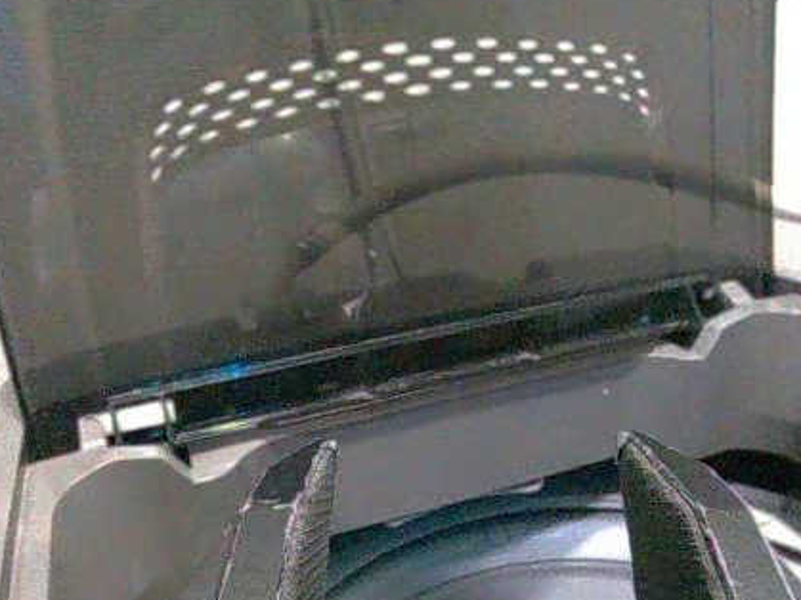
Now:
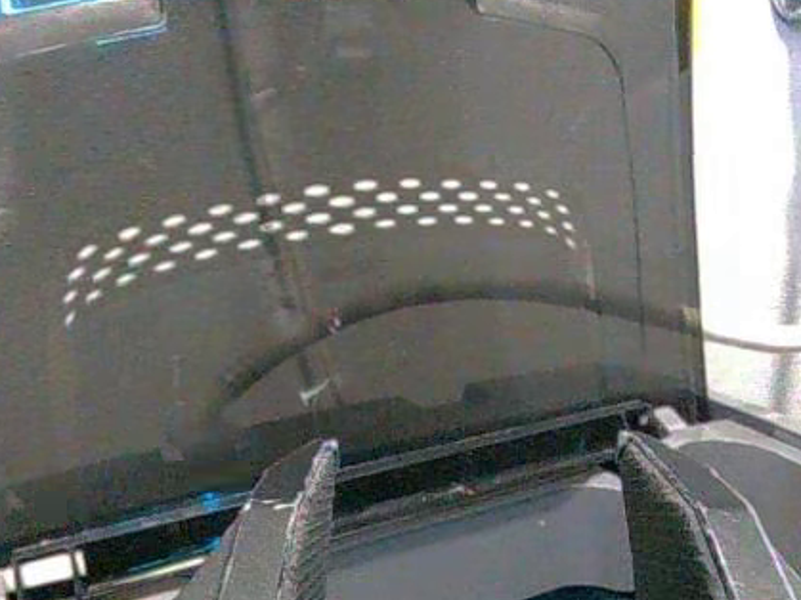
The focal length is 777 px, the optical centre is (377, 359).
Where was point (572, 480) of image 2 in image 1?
[636, 350]
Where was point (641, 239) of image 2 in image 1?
[716, 107]
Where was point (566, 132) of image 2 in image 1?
out of view
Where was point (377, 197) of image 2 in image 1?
[454, 57]
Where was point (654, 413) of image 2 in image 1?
[720, 287]
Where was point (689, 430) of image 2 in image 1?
[754, 304]
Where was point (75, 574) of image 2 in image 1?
[166, 419]
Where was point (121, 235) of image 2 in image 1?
[205, 90]
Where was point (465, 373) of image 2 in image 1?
[529, 245]
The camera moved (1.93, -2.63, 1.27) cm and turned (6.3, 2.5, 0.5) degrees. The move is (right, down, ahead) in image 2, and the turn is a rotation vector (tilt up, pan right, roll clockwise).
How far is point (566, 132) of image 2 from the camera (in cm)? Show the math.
Same point in image 1: out of view, so can't triangulate
Depth by eye ≈ 41.8 cm
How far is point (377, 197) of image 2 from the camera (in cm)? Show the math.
Same point in image 1: (454, 57)
Lens distortion: small
Without the rotation = (454, 57) rotated by (-6.3, -2.5, -0.5) degrees = (416, 152)
Disparity in y = 152 - 197 = -45 px
Pixels from centre = 152 - 359 = -207 px
Depth = (focal length · move down - pixels from centre · move ahead) / disparity = (777 · (-2.63) - (-207) · 1.27) / (-45) = (-2043.51 - (-262.89)) / (-45) = -1780.62 / (-45) = 39.6 cm
